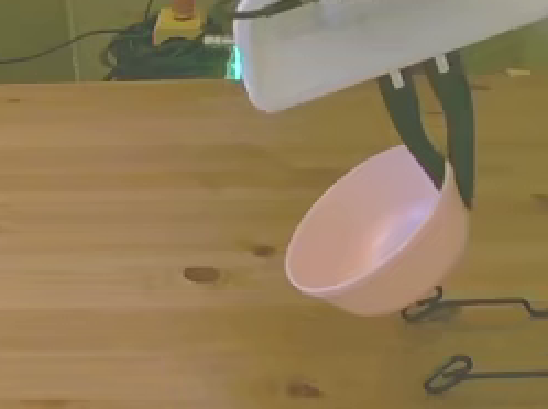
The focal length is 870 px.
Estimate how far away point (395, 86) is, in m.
0.520
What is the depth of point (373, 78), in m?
0.521
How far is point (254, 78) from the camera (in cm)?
52.1
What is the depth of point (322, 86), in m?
0.520
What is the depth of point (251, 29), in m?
0.512
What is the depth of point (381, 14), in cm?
50.4
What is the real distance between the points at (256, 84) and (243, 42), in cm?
2.7
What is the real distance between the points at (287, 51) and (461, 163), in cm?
12.6
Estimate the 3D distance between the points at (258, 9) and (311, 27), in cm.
3.3
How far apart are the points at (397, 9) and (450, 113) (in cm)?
7.1
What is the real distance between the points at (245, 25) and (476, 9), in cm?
13.1
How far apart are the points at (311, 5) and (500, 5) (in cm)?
10.6
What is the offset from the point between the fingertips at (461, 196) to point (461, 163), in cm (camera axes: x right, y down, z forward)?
-0.6, -2.1, -1.6
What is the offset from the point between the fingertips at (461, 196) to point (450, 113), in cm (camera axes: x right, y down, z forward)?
-1.4, -5.1, -2.3
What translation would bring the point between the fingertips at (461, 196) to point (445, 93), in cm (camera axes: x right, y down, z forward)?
-1.8, -6.3, -2.5
